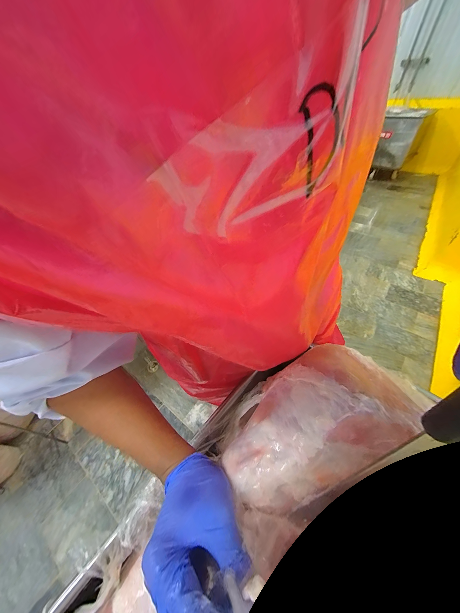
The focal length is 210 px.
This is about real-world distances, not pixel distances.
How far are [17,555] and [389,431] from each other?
1387 millimetres

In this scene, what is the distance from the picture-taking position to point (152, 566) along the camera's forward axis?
0.159 m

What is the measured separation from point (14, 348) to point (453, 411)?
0.947ft

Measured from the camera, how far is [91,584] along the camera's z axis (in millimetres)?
320

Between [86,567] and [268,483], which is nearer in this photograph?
[268,483]

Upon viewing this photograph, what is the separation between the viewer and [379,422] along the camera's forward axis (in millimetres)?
199

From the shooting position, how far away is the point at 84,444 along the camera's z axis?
40.39 inches

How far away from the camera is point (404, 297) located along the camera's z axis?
1.580m

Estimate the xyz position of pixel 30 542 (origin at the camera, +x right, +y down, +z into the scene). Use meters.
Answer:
(-0.769, 0.914, 0.800)

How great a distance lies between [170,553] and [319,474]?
141 mm

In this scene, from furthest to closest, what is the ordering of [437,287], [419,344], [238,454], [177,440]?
[437,287] → [419,344] → [177,440] → [238,454]

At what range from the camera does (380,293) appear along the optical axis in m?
1.612

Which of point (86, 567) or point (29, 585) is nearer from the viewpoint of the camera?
point (86, 567)

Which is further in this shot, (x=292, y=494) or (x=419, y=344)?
(x=419, y=344)

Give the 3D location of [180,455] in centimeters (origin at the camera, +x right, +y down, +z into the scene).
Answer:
(-5.7, 17.1, 23.8)

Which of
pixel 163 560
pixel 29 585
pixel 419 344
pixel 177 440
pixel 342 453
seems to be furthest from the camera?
pixel 419 344

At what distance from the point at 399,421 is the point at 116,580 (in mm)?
461

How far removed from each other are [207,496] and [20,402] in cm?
21.8

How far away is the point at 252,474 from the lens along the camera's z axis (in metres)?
0.211

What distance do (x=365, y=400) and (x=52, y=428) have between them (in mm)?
1408

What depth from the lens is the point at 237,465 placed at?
221 millimetres

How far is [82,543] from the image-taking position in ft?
1.031

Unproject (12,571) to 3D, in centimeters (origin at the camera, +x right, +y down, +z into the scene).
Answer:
(-79.2, 96.7, 75.5)
